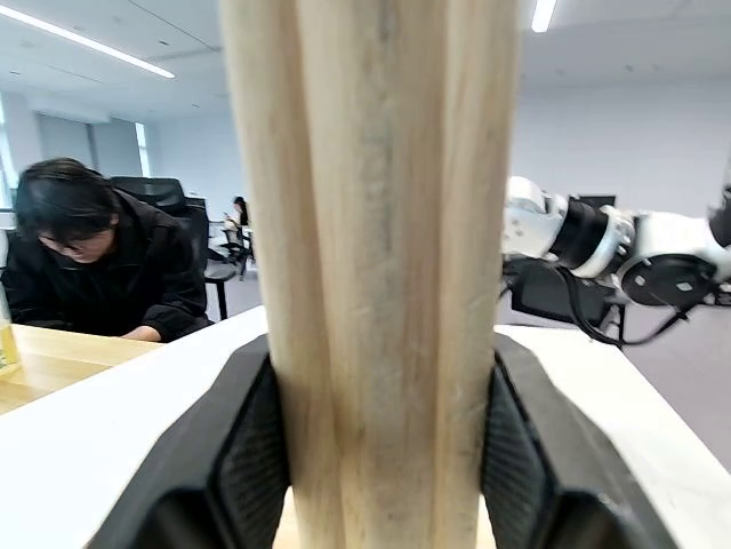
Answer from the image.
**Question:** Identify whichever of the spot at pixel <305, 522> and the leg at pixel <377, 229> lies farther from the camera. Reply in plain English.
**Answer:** The spot at pixel <305, 522>.

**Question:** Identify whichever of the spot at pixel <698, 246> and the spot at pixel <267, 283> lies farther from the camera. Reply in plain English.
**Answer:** The spot at pixel <698, 246>.

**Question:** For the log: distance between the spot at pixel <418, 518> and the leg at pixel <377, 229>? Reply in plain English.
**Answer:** Roughly 6.4 cm in a straight line.

